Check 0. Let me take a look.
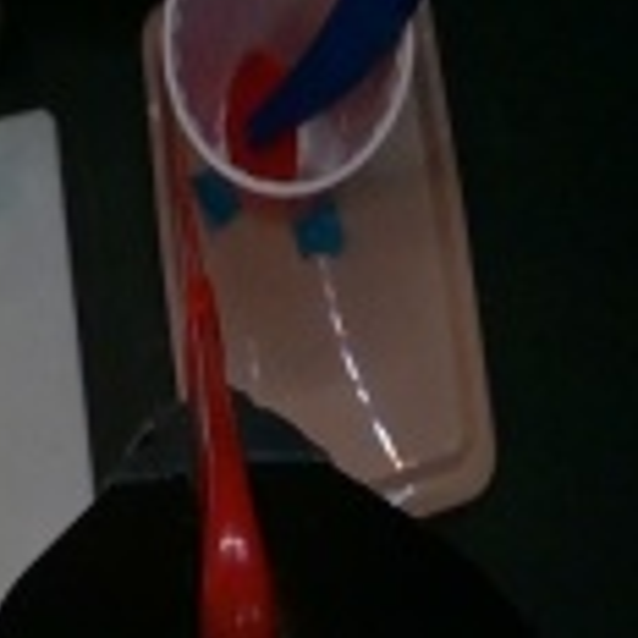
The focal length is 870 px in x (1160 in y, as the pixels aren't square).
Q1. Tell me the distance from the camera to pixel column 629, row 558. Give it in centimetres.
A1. 44.8 cm

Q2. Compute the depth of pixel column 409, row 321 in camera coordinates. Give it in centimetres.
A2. 45.5 cm

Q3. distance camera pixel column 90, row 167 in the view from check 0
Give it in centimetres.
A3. 46.1 cm

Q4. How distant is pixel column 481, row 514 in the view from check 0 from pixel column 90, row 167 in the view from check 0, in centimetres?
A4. 24.4 cm

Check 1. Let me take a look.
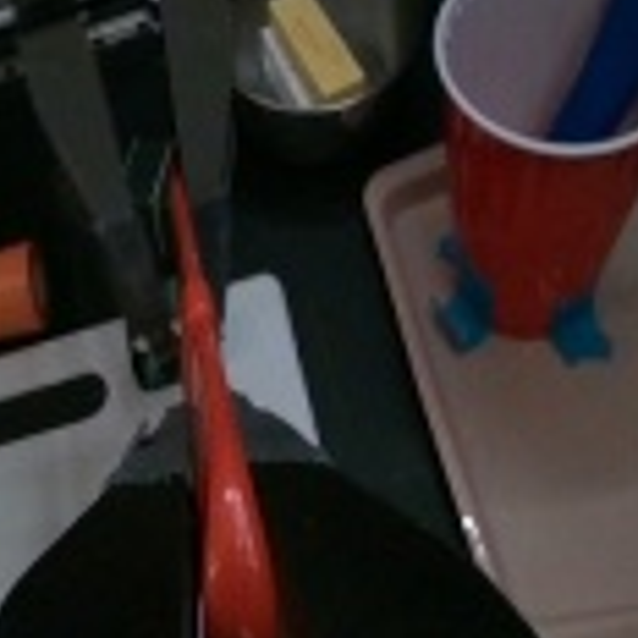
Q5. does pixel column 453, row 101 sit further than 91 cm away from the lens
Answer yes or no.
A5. no

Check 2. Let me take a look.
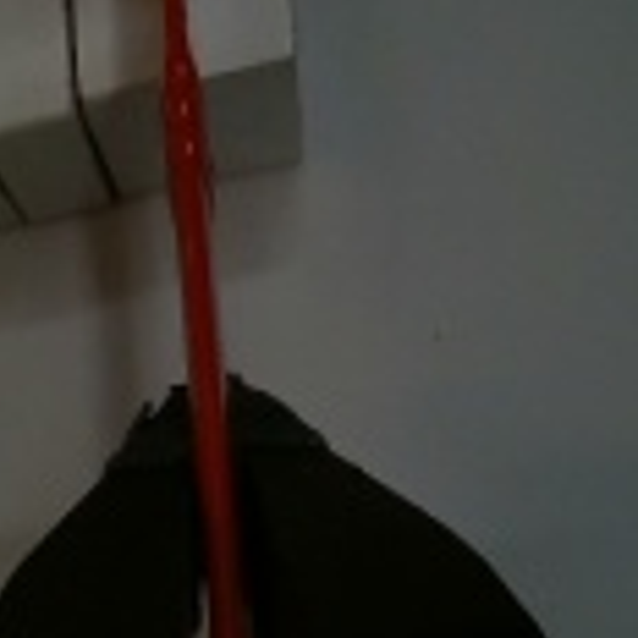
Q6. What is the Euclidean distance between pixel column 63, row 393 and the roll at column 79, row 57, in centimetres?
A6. 6.1 cm

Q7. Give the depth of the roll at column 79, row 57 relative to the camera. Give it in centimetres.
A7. 18.5 cm

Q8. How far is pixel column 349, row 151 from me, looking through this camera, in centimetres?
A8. 22.1 cm

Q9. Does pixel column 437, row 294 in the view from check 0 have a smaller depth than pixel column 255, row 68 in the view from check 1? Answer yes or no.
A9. yes

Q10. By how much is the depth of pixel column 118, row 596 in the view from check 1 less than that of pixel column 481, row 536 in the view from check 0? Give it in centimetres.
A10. 36.2 cm

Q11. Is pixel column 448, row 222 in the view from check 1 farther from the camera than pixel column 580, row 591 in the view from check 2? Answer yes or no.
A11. yes

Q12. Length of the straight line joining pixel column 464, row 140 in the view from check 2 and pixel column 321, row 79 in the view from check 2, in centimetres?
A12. 3.7 cm

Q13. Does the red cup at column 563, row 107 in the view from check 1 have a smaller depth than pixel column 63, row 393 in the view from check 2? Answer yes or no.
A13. no

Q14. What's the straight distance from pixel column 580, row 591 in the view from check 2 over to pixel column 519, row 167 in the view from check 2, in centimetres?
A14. 7.6 cm

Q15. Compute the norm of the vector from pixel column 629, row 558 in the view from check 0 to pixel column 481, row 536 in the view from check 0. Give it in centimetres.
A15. 7.1 cm

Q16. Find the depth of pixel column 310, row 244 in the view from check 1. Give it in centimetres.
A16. 49.4 cm

